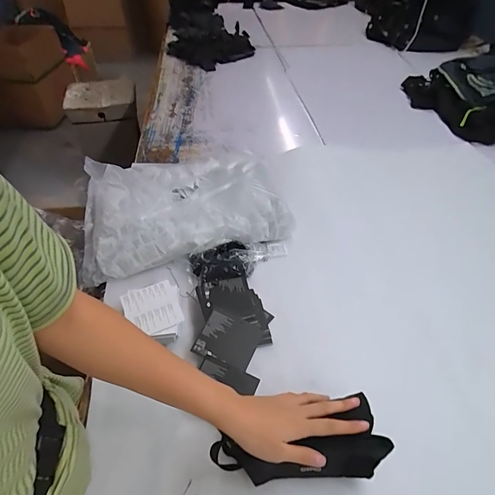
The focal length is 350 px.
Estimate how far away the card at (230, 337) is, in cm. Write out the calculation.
Opposite edges: (202, 329), (254, 352)
Physical size ≈ 9.8 cm
Size in pixels = sqrt((254 - 202)^2 + (352 - 329)^2) = 57 px
Depth = focal length * physical size / size in pixels = 350 * 9.8 / 57 = 60.2 cm
